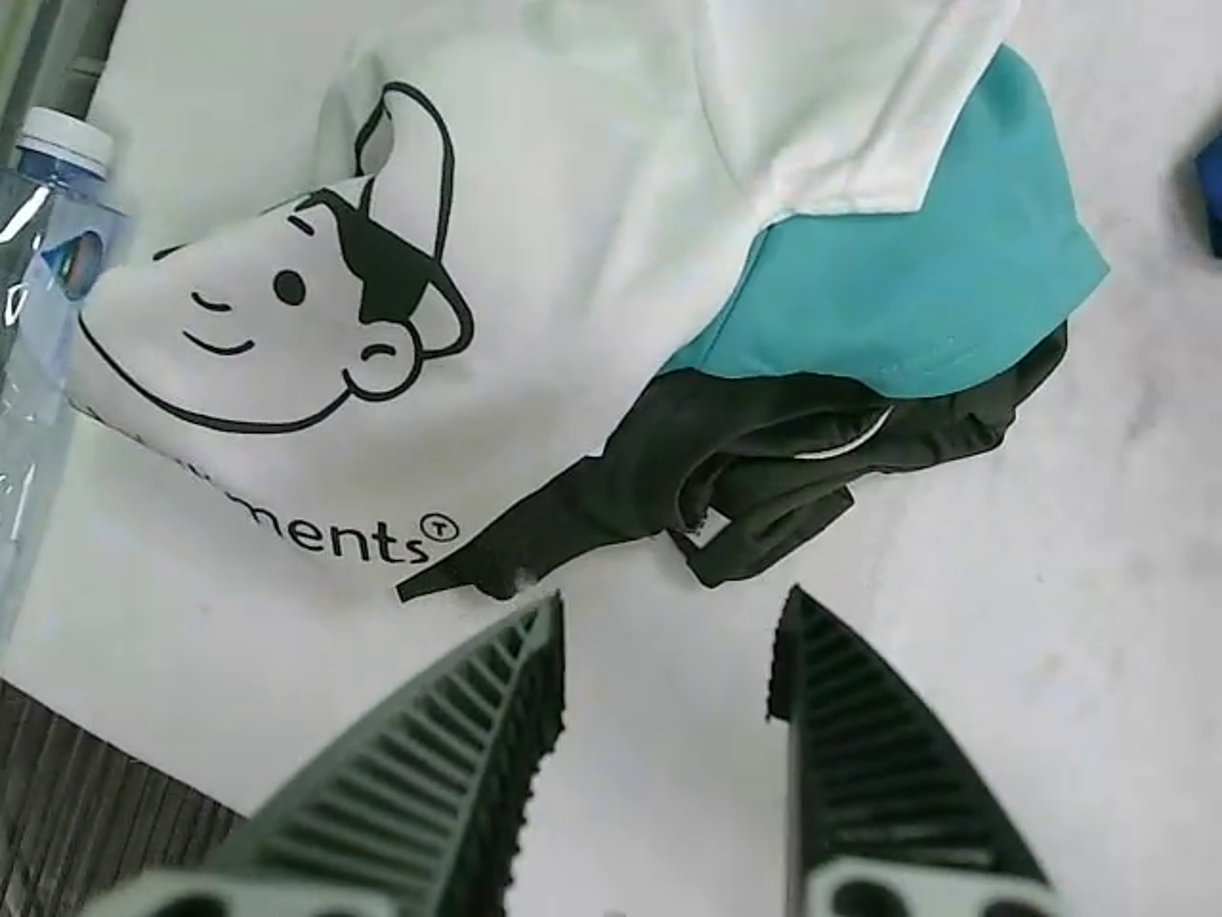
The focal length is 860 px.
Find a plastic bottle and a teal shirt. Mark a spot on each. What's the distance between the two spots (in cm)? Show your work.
Plastic bottle: at (39, 287), depth ≈ 36.2 cm
Teal shirt: at (898, 268), depth ≈ 22.1 cm
Gap across the image ≈ 31.4 cm
Depth gap = 36.2 − 22.1 = 14.1 cm
Total distance = √(gap across the image² + depth gap²) = √(31.4² + 14.1²) = 34.4 cm
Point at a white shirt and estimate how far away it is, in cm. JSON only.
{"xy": [537, 230], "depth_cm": 22.5}
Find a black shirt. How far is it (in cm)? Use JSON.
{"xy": [764, 461], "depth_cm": 26.2}
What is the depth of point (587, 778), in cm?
30.4
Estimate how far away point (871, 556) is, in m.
0.283
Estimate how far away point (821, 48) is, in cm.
24.1
